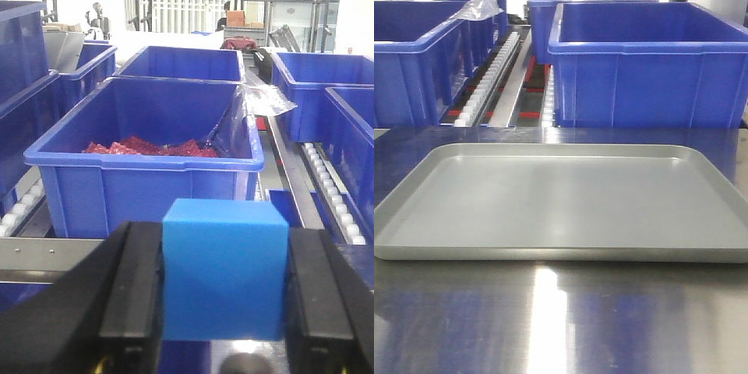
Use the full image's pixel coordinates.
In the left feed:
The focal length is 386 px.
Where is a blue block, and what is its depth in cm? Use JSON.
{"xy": [223, 269], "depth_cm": 10.2}
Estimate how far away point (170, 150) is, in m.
0.853
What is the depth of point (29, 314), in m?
0.072
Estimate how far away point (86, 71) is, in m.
1.062
